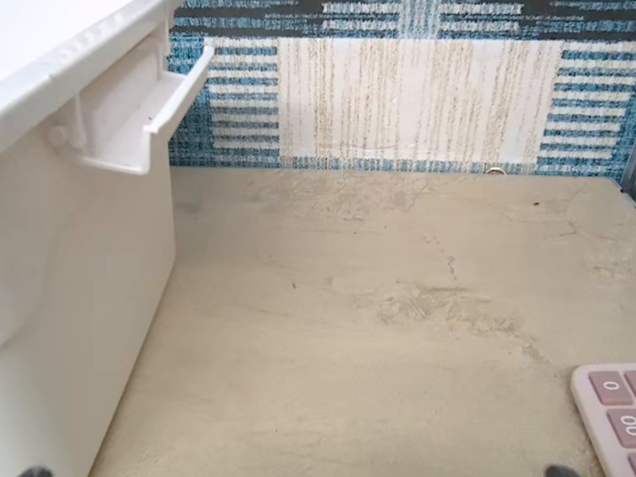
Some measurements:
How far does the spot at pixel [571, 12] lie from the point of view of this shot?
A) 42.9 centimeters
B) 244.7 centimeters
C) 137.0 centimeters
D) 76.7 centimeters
A

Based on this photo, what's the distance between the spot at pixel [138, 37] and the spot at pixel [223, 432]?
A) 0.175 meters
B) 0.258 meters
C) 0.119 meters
A

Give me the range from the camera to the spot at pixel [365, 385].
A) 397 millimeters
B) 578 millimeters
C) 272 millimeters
C

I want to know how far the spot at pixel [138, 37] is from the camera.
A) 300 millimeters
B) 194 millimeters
B

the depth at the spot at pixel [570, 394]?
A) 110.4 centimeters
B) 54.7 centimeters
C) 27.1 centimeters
C

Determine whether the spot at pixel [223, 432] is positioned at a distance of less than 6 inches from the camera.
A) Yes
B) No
B

